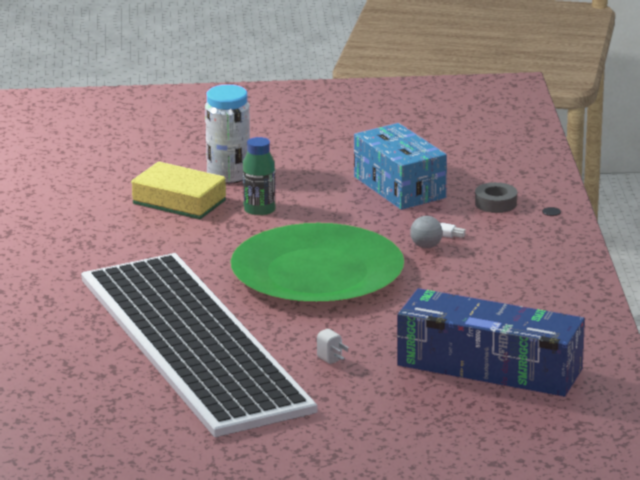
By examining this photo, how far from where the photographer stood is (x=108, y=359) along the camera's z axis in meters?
3.200

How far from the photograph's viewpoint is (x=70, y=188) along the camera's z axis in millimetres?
3634

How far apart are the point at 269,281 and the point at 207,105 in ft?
1.155

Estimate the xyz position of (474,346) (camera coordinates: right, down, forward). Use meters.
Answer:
(0.183, 0.126, 3.128)

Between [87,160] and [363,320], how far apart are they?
0.613 m

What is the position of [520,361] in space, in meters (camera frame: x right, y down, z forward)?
(0.236, 0.143, 3.113)

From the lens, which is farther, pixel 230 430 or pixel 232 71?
pixel 232 71

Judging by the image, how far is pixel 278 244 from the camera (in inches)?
135.96

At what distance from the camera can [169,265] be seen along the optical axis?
3386mm

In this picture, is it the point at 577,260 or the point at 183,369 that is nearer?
the point at 183,369

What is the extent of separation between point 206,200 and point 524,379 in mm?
618

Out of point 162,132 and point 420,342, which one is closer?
point 420,342

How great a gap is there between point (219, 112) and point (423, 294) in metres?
0.535

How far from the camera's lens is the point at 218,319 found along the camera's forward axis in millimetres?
3257

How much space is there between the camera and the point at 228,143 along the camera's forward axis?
361.1 cm

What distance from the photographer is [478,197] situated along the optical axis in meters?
3.562

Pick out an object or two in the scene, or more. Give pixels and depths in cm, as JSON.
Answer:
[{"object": "plug", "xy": [452, 231], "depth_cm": 348.5}, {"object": "box", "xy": [400, 166], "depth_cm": 354.0}]

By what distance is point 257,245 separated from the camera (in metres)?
3.443
